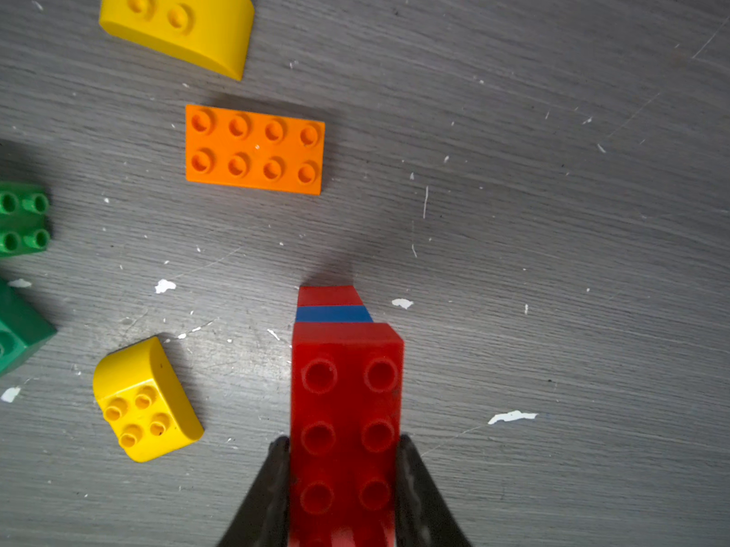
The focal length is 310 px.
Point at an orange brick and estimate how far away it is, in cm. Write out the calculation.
Pixel: (244, 149)
Edge pixels: (186, 142), (322, 157)
Apparent size = √((322 - 186)² + (157 - 142)²) = 137 px
Real size ≈ 6.0 cm
Depth = focal length × real size / apparent size = 310 × 6.0 / 137 = 13.6 cm
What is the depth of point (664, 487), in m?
0.222
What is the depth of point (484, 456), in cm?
20.4
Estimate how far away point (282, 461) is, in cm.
8.0
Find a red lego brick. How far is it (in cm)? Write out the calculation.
Pixel: (348, 358)
Edge pixels: (290, 434), (398, 436)
Apparent size = √((398 - 290)² + (436 - 434)²) = 108 px
Real size ≈ 2.8 cm
Depth = focal length × real size / apparent size = 310 × 2.8 / 108 = 8.0 cm
